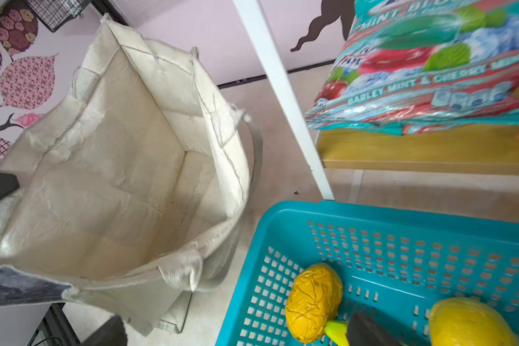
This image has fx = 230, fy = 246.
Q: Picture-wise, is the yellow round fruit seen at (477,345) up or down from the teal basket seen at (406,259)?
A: Down
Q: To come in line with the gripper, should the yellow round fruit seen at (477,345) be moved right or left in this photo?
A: Left
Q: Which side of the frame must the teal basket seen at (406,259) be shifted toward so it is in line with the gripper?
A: Left
